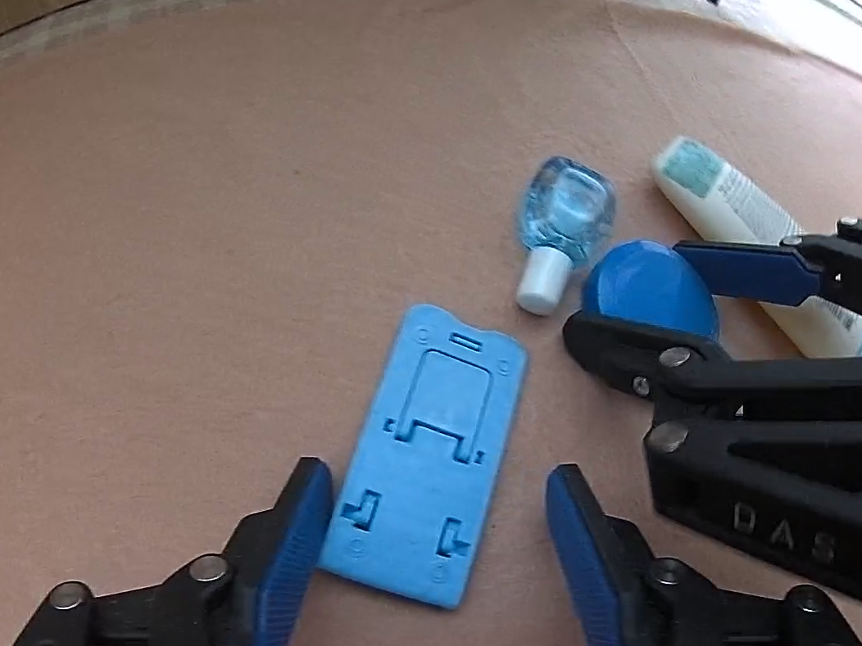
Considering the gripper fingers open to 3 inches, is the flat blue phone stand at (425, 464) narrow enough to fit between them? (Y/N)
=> Y
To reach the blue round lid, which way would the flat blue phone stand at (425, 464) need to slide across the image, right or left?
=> right
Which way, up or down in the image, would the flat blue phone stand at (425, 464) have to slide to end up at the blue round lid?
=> up
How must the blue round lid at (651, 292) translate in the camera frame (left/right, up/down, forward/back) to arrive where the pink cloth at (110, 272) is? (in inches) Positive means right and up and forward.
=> -6.9, 0.2, -0.8
